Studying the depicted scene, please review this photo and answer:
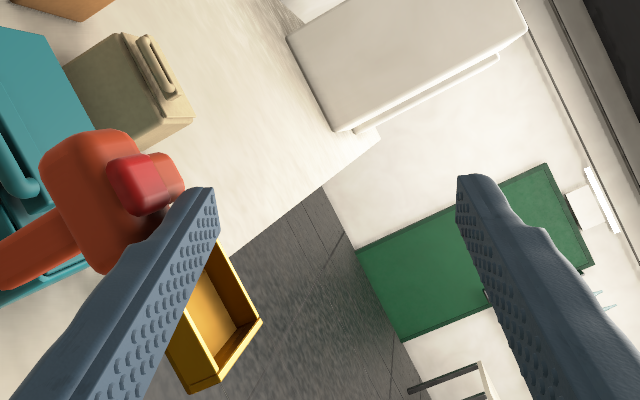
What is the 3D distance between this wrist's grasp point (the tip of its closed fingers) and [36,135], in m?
0.22

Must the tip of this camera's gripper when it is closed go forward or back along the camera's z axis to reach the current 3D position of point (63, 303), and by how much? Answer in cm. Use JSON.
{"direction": "forward", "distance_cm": 17.4}

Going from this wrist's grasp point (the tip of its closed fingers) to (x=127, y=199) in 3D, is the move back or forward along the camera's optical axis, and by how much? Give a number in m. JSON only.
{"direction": "back", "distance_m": 0.018}

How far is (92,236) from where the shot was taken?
15.1cm

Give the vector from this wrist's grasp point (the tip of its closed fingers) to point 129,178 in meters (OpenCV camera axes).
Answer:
(-0.062, -0.008, -0.018)

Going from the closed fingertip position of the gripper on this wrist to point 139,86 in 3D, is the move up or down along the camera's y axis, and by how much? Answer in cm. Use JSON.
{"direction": "up", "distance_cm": 10.1}

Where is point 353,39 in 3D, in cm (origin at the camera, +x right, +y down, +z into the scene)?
(11.3, -54.3, 169.9)

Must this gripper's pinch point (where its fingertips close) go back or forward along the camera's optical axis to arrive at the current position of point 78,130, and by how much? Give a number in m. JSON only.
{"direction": "forward", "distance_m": 0.168}

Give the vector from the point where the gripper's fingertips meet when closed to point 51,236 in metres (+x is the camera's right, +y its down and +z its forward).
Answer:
(-0.099, 0.012, 0.008)

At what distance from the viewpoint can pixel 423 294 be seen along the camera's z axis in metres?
5.29

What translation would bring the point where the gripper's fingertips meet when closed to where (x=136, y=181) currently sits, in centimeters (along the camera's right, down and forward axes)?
(-6.1, -0.7, -1.6)

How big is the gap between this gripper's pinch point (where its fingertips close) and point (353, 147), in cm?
197.2

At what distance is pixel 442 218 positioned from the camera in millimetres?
5126

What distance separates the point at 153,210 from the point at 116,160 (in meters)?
0.02

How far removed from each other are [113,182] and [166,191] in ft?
0.06

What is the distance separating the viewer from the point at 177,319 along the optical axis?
5.06 inches

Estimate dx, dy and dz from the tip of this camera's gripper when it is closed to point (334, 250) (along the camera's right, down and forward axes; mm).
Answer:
(128, 463, 4451)

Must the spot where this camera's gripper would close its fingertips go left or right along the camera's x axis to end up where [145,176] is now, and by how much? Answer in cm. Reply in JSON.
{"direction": "left", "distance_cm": 5.9}

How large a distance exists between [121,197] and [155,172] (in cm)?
1.5

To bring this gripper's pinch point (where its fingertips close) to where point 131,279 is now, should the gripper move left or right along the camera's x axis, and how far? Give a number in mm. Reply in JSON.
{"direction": "left", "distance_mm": 49}
